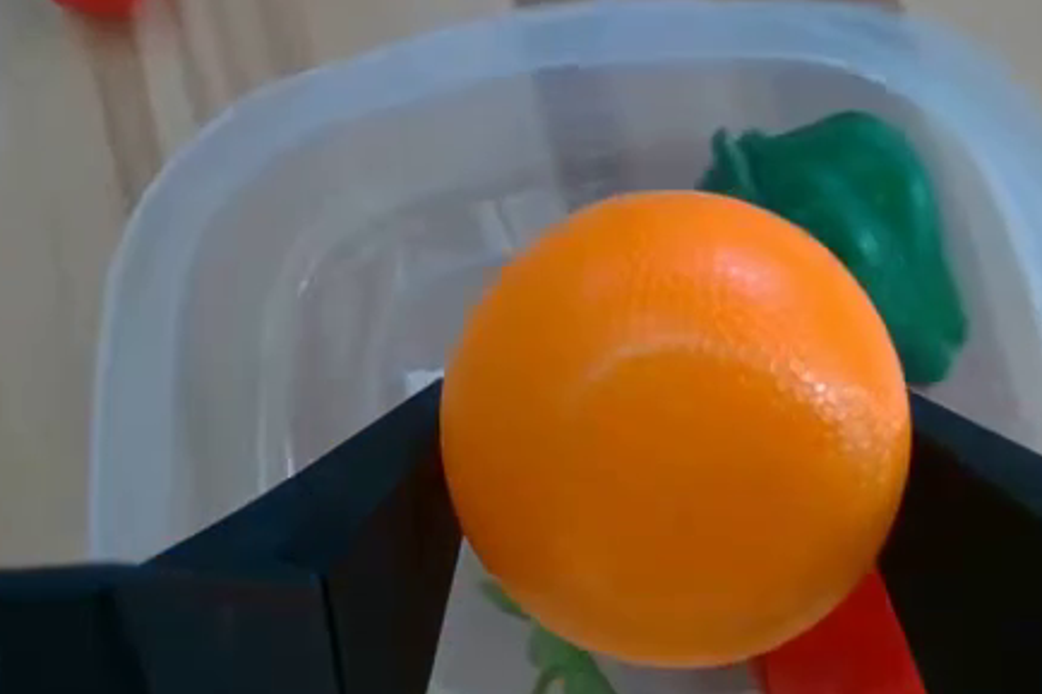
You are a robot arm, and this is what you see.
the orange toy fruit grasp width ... 1.9 inches
